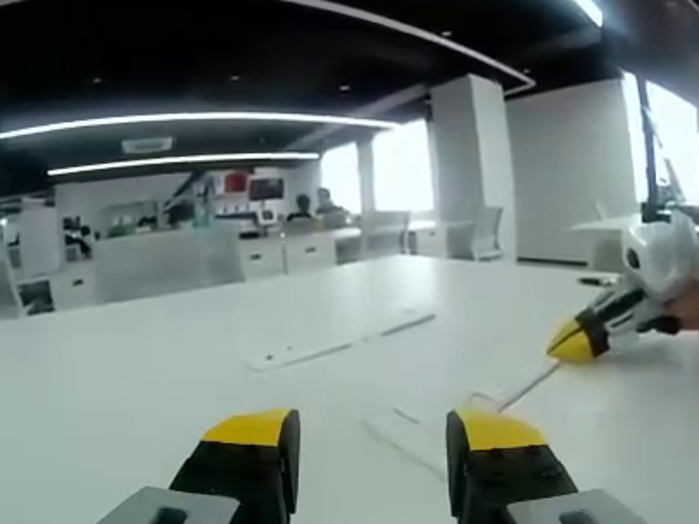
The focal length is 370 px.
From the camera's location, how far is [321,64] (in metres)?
3.56

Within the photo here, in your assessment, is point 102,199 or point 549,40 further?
point 102,199

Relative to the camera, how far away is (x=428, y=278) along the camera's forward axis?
2.857ft

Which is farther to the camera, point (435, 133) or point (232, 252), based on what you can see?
point (435, 133)

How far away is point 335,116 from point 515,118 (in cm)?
253.9

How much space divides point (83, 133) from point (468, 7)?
4.90 meters

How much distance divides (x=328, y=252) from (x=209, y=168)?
3.47 meters

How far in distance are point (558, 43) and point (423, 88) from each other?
1.87 meters

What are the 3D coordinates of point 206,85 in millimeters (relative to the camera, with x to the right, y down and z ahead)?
(-1647, -2002, 3603)

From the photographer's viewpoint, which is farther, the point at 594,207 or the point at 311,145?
the point at 311,145

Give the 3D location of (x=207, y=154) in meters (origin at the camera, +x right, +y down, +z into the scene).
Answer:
(-2.123, -1.604, 5.036)

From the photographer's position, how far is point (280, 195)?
16.657 ft

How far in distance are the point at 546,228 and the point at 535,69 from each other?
207.9 cm

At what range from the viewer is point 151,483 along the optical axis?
0.20 metres

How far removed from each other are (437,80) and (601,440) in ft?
15.29

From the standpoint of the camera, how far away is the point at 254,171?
204.74 inches

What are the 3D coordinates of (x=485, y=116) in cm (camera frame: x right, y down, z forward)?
(154.1, -167.8, 376.2)

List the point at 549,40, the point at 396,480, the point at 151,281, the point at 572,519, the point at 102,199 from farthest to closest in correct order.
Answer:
the point at 102,199 > the point at 549,40 > the point at 151,281 > the point at 396,480 > the point at 572,519

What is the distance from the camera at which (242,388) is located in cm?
35.5

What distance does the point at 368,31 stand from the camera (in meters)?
2.98

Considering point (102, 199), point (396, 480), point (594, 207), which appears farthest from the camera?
point (102, 199)

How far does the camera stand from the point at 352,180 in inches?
201.87

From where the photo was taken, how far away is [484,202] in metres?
3.77
